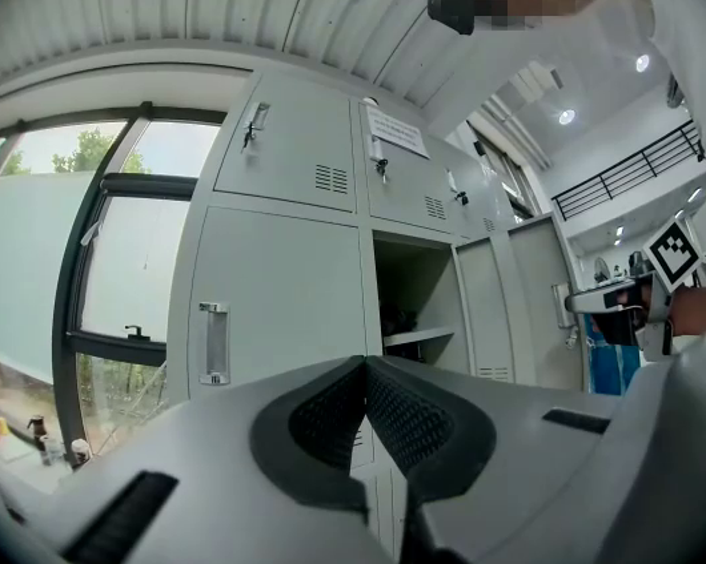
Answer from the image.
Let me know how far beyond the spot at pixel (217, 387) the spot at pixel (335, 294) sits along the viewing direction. The spot at pixel (335, 294) sits 4in further back.
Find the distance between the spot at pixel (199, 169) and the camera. It's 33in away.
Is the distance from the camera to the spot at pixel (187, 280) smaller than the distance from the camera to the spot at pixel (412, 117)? yes
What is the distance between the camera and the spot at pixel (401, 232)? Roughly 16in from the viewpoint.
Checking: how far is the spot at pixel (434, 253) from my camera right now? About 22in from the camera.
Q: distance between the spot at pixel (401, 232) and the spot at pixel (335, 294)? That's roughly 8in.
